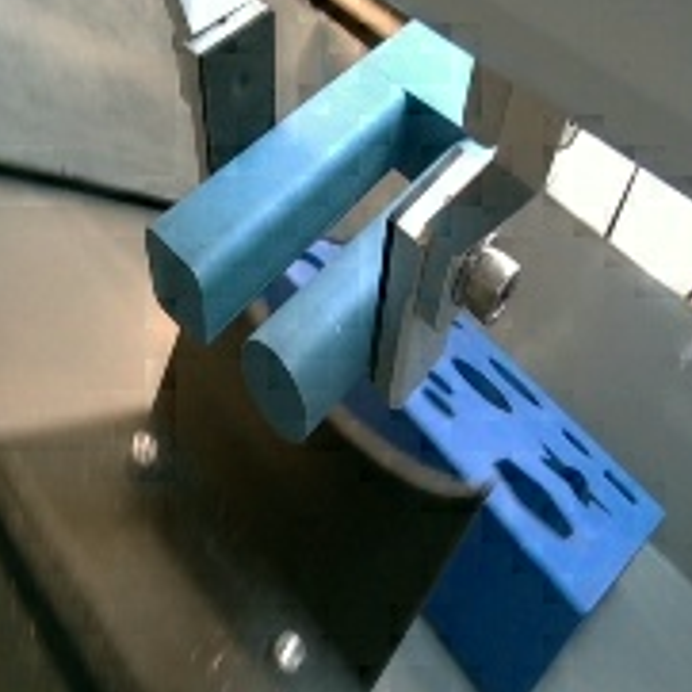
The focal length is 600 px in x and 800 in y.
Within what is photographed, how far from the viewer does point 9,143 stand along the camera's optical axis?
324mm

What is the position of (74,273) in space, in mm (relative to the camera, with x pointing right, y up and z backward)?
(-138, 28, -293)

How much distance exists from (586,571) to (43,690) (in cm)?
21.1

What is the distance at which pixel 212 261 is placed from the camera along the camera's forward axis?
127mm

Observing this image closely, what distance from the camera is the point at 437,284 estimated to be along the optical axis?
113mm

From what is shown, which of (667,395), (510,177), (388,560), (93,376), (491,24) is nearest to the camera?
(491,24)

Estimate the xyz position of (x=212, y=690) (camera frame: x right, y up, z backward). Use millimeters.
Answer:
(-38, -73, -161)

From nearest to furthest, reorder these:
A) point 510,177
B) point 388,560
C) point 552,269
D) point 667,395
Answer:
point 510,177 → point 388,560 → point 667,395 → point 552,269

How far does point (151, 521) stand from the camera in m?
0.192

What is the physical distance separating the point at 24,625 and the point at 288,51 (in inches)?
21.72

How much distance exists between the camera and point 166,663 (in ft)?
0.517

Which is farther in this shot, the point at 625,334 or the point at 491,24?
the point at 625,334

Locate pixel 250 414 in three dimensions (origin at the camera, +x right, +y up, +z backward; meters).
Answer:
(-0.035, -0.019, -0.216)

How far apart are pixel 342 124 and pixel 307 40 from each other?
1.785 feet

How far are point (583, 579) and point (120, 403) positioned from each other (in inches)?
7.74

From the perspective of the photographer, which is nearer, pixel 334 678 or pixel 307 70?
pixel 334 678

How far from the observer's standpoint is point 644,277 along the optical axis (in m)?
0.566

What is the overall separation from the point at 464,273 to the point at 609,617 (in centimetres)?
33.0

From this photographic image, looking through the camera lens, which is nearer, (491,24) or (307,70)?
(491,24)

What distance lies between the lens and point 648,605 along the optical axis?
1.408 ft

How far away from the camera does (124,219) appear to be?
37.9 centimetres

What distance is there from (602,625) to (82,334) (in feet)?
1.039

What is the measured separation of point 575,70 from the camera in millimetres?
69
